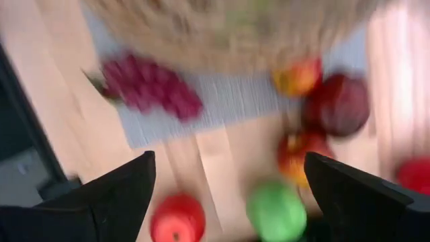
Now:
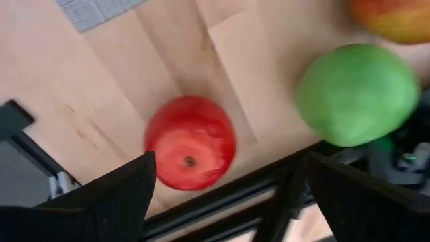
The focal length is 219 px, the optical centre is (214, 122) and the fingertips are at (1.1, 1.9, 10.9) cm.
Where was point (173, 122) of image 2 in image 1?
[170, 209]
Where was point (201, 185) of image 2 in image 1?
out of view
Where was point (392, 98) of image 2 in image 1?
[290, 219]
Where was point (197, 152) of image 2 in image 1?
[181, 230]
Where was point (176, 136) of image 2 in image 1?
[170, 219]
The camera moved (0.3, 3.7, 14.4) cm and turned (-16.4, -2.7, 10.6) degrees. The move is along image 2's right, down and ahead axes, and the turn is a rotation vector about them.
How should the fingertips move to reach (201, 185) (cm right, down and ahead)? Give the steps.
Same point in image 1: out of view, so can't triangulate
Estimated depth: about 18.0 cm
Right of the camera = (x - centre x) * depth / focal length = (201 - 214) * 18.0 / 219 = -1.1 cm
Down from the camera = (y - centre y) * depth / focal length = (185 - 122) * 18.0 / 219 = 5.2 cm
From the fingertips = (right, down, depth) - fingertips = (-1.1, 5.2, 18.0) - (1.1, 1.9, 10.9) = (-2.2, 3.3, 7.1) cm
Between the fingers? no
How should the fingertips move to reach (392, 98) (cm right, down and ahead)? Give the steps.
Same point in image 1: (290, 219)
Lens distortion: small
Without the rotation = (290, 219) rotated by (16.4, 2.7, -10.6) degrees = (306, 137)
Disparity in x = 306 - 392 = -86 px
Pixels from centre = 306 - 214 = 92 px
Depth = (focal length * move right - pixels from centre * move ahead) / disparity = (219 * 0.3 - 92 * 14.4) / (-86) = (65.7 - 1324.8) / (-86) = -1259.1 / (-86) = 14.6 cm
Right of the camera = (x - centre x) * depth / focal length = (392 - 214) * 14.6 / 219 = 11.9 cm
Down from the camera = (y - centre y) * depth / focal length = (98 - 122) * 14.6 / 219 = -1.6 cm
From the fingertips = (right, down, depth) - fingertips = (11.9, -1.6, 14.6) - (1.1, 1.9, 10.9) = (10.8, -3.5, 3.7) cm
Between the fingers? no
